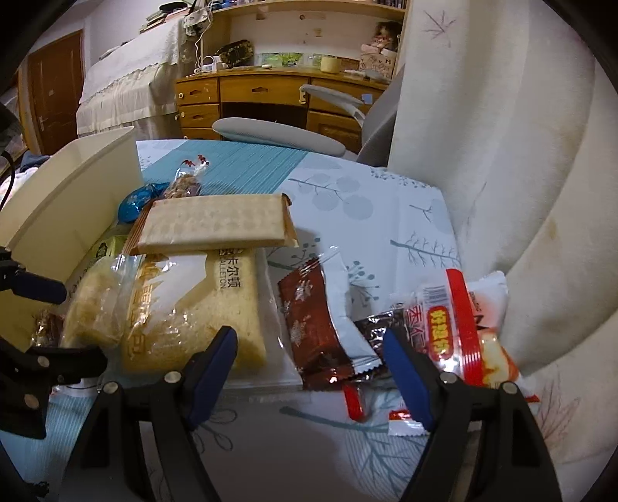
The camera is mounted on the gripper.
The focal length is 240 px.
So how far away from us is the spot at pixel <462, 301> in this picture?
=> 4.4 in
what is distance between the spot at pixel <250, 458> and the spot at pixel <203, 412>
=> 2.6 in
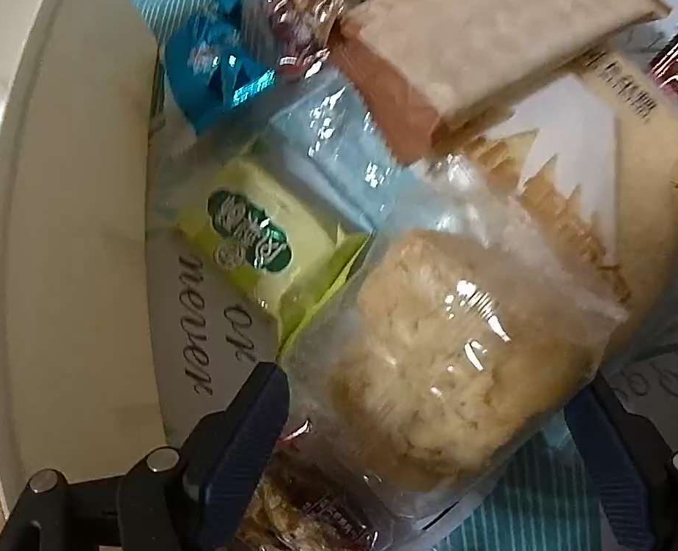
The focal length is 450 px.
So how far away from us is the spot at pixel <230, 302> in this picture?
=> 6.4 in
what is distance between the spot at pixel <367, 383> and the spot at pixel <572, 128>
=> 3.8 in
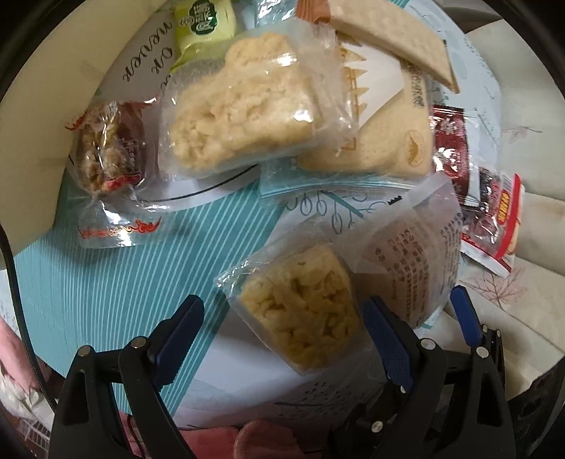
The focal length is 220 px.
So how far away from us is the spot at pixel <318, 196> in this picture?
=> 5.6 in
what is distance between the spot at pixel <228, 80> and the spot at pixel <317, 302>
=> 5.1 in
